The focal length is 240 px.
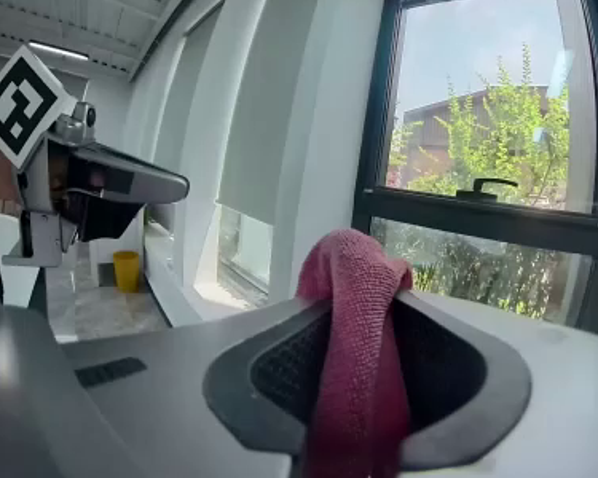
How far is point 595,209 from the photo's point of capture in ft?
0.976

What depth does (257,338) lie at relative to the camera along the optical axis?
7.3 centimetres

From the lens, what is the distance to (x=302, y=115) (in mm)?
564

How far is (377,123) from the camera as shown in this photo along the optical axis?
686 mm

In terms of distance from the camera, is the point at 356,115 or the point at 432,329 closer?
the point at 432,329

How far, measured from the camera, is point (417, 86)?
65.6 centimetres

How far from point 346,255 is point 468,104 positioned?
2.603ft

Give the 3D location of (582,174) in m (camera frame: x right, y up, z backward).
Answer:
(0.750, 0.125, -0.342)

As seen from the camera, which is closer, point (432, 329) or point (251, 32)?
point (432, 329)

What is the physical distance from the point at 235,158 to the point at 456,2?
125.7cm

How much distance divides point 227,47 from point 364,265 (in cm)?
161.2

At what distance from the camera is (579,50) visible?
23.2cm

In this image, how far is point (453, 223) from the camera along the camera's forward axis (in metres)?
0.574

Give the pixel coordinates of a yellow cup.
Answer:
[125, 271]

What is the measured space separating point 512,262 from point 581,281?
21.3 centimetres

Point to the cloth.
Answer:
(353,367)

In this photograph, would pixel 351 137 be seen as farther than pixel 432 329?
Yes

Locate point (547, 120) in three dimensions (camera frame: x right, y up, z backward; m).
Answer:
(0.689, 0.304, -0.381)

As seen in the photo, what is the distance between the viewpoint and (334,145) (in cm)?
61.8
